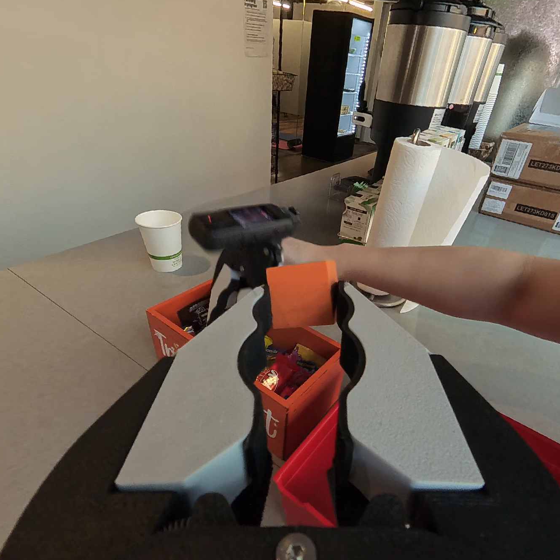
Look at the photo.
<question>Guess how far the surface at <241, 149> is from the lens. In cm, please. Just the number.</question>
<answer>311.4</answer>
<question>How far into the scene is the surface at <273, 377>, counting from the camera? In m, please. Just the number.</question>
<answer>0.428</answer>
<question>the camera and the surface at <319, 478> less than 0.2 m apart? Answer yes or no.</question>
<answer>No</answer>
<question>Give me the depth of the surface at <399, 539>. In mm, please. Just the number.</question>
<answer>46</answer>
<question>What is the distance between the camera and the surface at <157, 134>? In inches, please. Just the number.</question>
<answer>97.3</answer>
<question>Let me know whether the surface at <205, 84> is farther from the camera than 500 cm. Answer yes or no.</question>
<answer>No</answer>
